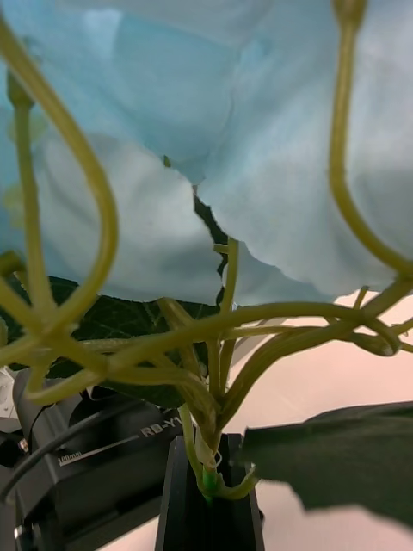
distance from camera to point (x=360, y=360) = 42.9 cm
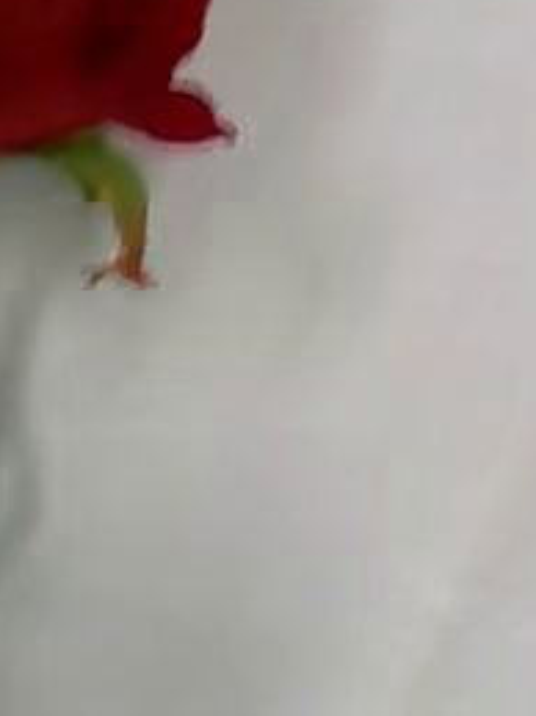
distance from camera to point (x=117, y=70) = 13.7 cm
